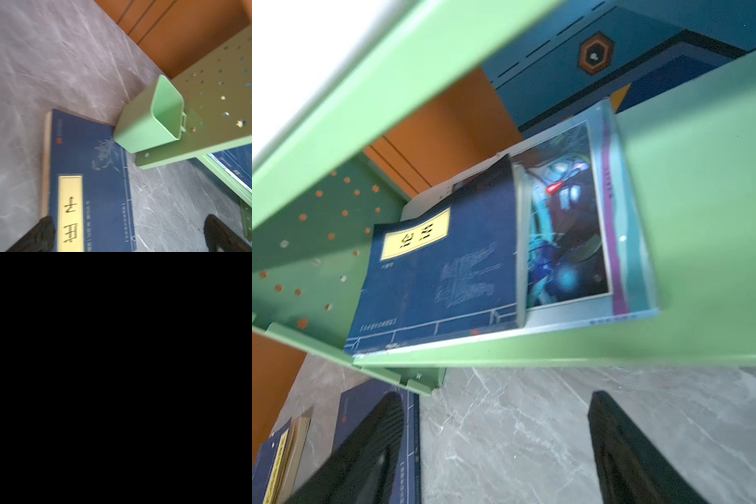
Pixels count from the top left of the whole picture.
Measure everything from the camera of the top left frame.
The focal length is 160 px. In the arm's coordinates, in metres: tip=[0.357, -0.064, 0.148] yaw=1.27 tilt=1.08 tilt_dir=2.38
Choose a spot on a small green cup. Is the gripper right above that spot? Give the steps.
Small green cup: pixel (153, 119)
Spot straight below the gripper: (61, 221)
Offset right in the picture ≈ 0.068 m
Offset up in the picture ≈ 0.109 m
Picture right, in the arm's axes = (cos(yaw), sin(yaw)) = (cos(1.27), sin(1.27)) = (0.296, 0.955)
Picture up, in the arm's axes = (-sin(yaw), cos(yaw)) = (-0.955, 0.296)
Move = offset right × picture right + offset up × picture up = 0.068 × (0.296, 0.955) + 0.109 × (-0.955, 0.296) = (-0.084, 0.097) m
Target = tip + move = (0.357, -0.064) + (-0.084, 0.097) = (0.273, 0.033) m
Length of the move = √((-0.084)² + 0.097²) = 0.128 m
Lined up (within 0.02 m)? 0.128 ≥ 0.02, so no
